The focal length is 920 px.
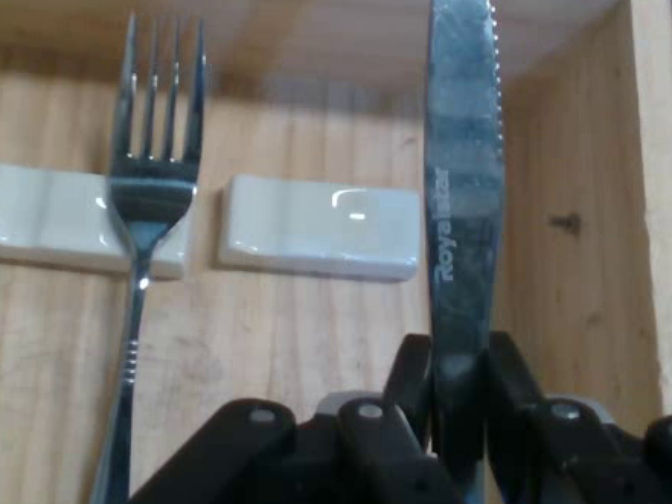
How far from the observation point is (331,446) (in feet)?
0.46

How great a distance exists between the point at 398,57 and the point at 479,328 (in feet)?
0.69

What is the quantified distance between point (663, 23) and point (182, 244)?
0.598ft

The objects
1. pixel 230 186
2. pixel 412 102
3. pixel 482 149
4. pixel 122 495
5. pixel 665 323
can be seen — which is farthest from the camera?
pixel 412 102

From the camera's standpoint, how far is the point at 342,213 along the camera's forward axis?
35.0cm

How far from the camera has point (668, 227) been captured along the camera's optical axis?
29.2 cm

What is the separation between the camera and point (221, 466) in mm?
126

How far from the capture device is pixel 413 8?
0.34 meters

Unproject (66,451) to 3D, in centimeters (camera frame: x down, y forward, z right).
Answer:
(6.9, 31.6, -9.3)

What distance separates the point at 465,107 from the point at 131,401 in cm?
19.3

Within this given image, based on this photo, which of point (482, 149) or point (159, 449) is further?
point (159, 449)

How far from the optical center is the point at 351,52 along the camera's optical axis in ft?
1.19

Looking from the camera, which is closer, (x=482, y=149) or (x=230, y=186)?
(x=482, y=149)

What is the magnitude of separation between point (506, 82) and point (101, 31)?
16.1cm

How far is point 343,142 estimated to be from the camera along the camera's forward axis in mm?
376

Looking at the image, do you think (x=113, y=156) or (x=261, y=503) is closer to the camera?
(x=261, y=503)

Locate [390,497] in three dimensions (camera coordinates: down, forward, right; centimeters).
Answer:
(2.9, 11.1, 0.6)

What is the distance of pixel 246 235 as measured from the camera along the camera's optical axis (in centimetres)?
34.1

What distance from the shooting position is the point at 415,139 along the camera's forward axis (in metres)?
0.38

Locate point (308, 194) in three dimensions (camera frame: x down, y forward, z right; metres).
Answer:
(-0.022, 0.350, -0.010)

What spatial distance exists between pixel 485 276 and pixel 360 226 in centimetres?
17.7

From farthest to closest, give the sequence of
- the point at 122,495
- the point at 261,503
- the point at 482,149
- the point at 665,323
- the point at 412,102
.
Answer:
the point at 412,102 → the point at 122,495 → the point at 665,323 → the point at 482,149 → the point at 261,503

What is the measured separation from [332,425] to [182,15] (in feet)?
0.77
